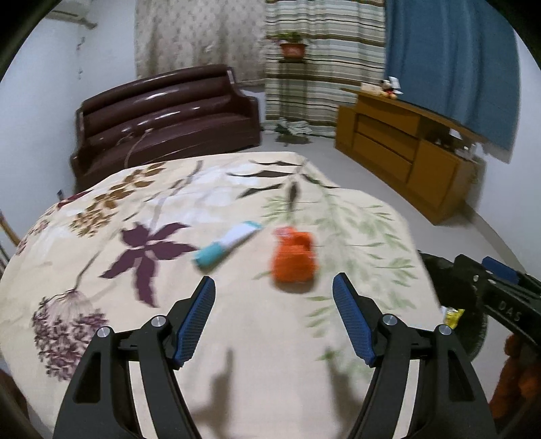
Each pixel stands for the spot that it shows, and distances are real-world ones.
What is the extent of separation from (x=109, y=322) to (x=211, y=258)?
0.437ft

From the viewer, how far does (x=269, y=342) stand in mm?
146

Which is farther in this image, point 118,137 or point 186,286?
point 118,137

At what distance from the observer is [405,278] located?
7.13 inches

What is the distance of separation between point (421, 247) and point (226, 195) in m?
1.166

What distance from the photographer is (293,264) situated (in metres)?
0.173

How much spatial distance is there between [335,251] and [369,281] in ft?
0.164

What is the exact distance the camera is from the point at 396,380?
4.2 cm

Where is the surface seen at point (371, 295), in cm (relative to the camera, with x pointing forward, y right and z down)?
(17.2, 9.2, 6.4)

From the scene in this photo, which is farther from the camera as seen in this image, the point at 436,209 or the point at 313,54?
the point at 313,54

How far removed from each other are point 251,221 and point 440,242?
131.6 centimetres

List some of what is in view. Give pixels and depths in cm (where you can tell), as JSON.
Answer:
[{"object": "white-and-teal wrapper", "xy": [227, 244], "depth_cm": 21.3}, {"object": "dark brown sofa", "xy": [162, 115], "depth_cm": 168.8}, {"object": "orange crumpled wrapper", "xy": [295, 257], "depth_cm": 17.2}, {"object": "potted plant", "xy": [292, 46]}, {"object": "floral bedspread", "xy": [169, 236], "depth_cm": 23.2}, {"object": "wooden cabinet", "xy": [406, 149], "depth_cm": 117.4}]

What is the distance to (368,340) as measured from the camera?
0.064m

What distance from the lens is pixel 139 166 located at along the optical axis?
455mm

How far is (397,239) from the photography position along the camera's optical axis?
0.729 feet

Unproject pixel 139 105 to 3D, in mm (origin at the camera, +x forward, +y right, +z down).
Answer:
(1544, -1387, -1266)

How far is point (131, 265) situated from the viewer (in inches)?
7.74
